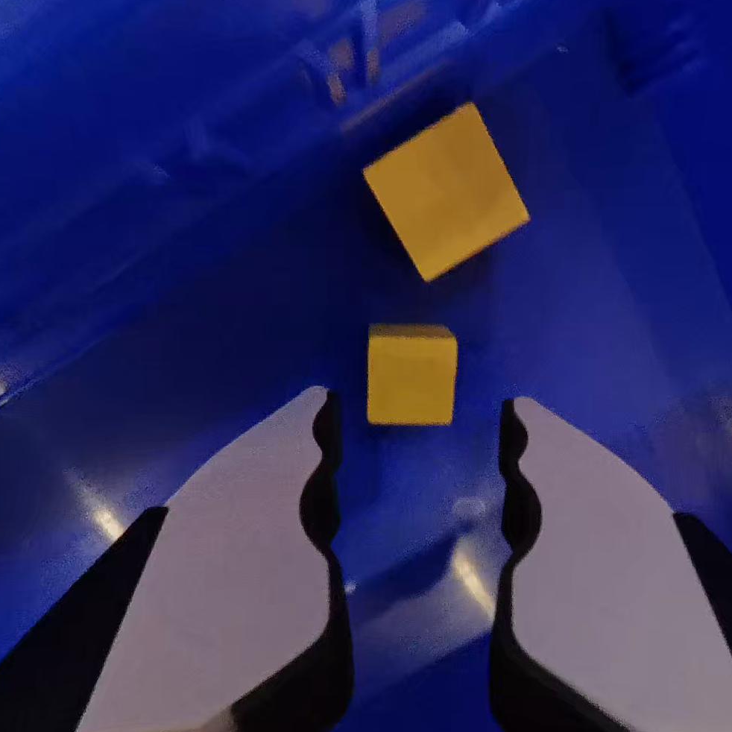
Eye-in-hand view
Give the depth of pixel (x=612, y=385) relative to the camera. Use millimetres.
157 millimetres
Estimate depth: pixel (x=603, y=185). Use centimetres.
14.6 centimetres
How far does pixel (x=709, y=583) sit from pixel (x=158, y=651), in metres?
0.071 metres
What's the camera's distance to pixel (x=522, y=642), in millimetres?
68 millimetres
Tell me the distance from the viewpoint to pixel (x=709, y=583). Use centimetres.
7.4 centimetres
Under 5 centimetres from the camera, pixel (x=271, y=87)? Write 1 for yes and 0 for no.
0
